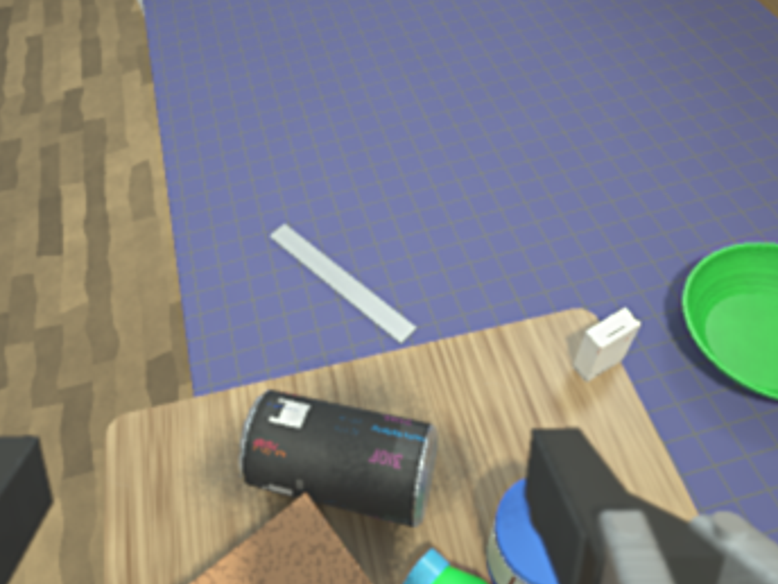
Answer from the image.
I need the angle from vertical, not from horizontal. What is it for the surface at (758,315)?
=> 90 deg
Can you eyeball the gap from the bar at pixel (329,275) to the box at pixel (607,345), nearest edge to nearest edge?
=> 120 mm
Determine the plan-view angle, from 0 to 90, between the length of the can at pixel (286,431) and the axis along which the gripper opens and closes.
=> 16 deg
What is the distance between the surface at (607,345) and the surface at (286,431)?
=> 222 mm
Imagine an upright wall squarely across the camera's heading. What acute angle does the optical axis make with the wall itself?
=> 34 deg
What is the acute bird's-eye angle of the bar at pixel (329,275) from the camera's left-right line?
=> 44 deg
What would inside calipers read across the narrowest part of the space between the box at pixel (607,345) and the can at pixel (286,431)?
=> 121 mm
